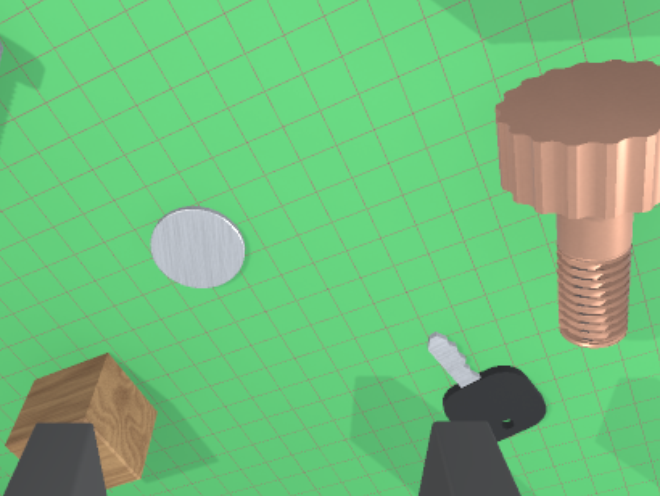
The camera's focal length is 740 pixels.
### Which one is closer up, the key seen at 486,393 or the bolt seen at 599,168?
bolt

### Which one is closer up, the coin seen at 197,247 or pixel 358,39?
pixel 358,39

### Which one is closer up, pixel 495,388 or pixel 334,74?
pixel 334,74

### Which one is closer up, pixel 385,194 or pixel 552,474?
pixel 385,194

### Which one is closer up, pixel 570,182 or the cube seen at 97,403?
pixel 570,182

### What's the depth of pixel 185,347 in this frame, in centimetres? Digits only.
21.1

